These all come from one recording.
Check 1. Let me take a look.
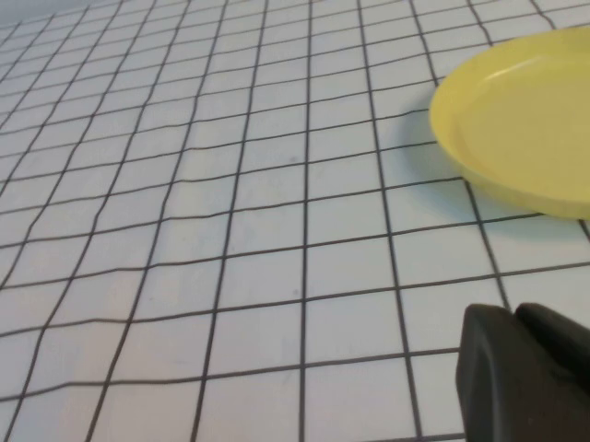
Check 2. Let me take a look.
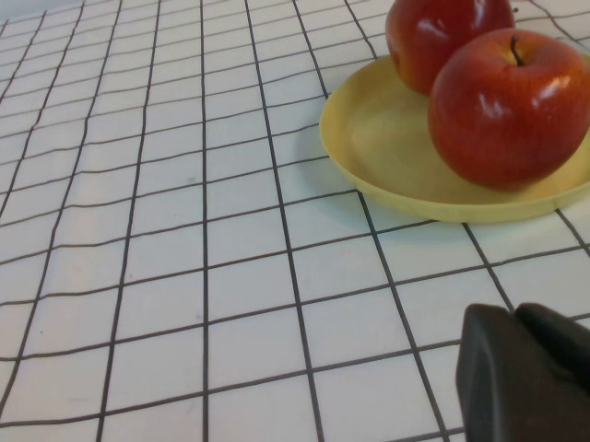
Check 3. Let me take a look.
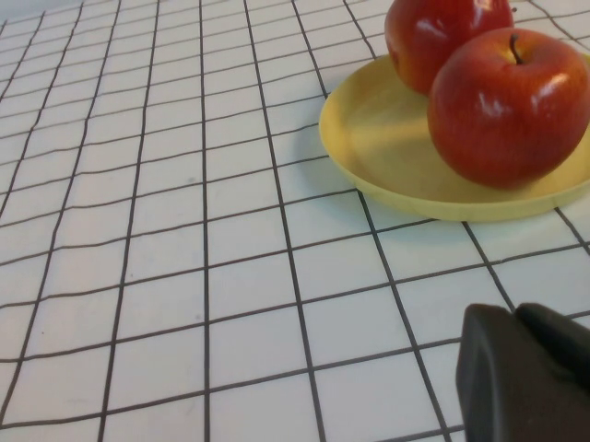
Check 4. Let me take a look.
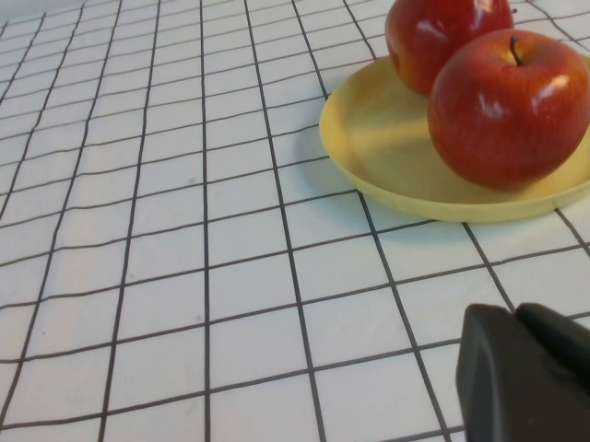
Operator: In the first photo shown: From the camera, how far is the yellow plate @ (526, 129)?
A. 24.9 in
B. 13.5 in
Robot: B
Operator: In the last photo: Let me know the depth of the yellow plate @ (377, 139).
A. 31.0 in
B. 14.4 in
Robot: B
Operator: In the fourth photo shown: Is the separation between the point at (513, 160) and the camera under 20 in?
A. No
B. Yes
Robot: B
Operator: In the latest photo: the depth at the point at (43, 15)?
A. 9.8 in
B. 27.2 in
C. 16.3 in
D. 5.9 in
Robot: B
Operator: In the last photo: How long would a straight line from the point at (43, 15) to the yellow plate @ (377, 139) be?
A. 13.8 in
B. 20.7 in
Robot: B
